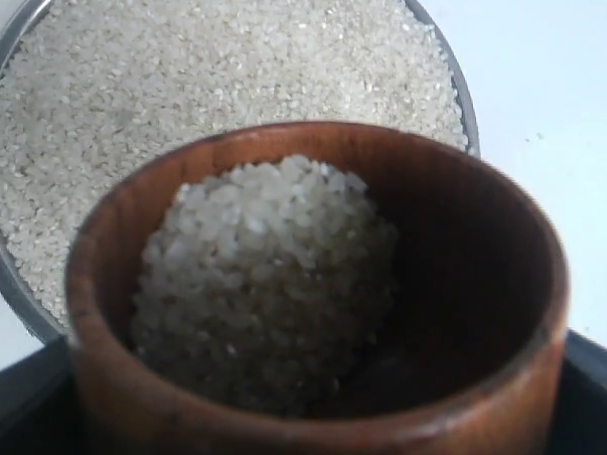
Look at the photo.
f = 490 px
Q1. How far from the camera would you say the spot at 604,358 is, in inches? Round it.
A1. 3

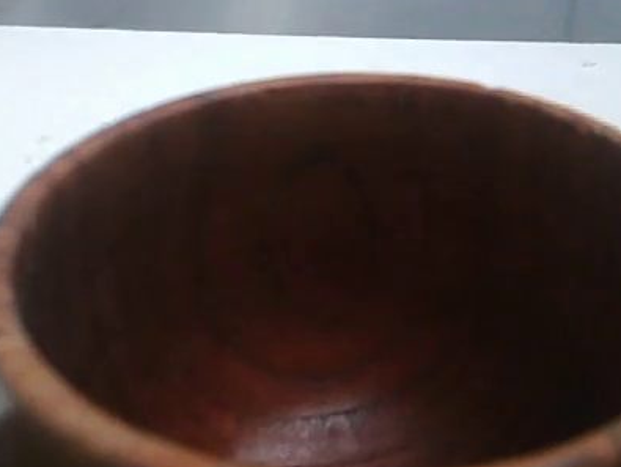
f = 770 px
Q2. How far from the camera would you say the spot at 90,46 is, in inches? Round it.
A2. 12

